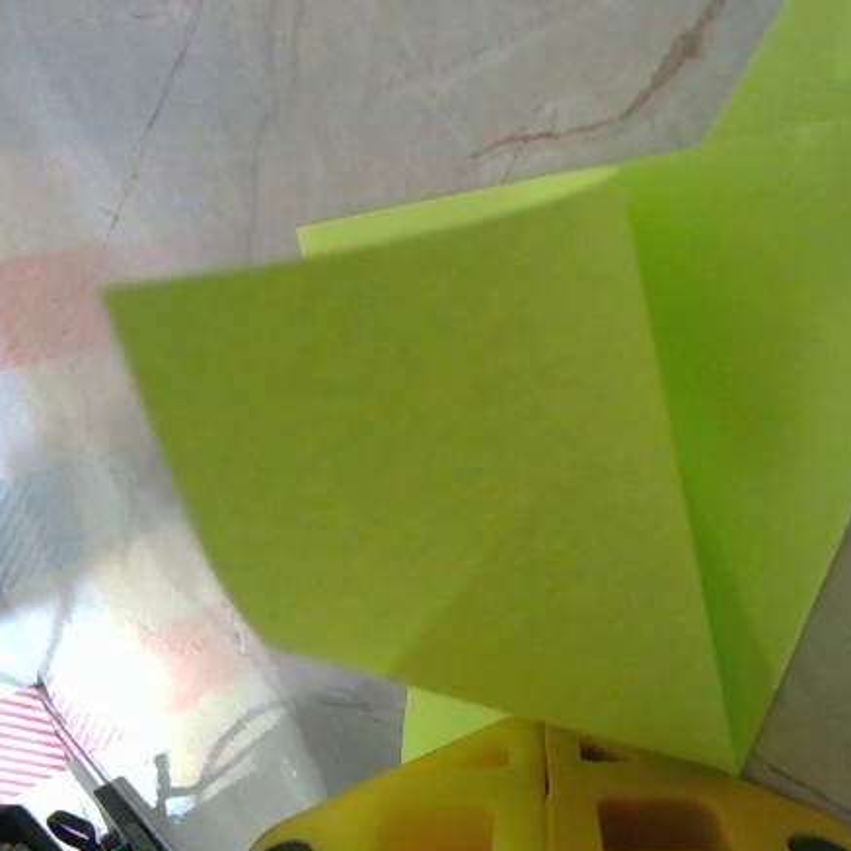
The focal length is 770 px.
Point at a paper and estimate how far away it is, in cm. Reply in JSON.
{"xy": [443, 487], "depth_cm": 7.2}
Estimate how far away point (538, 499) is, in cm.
6.8
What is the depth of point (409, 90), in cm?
7.3
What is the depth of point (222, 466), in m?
0.085
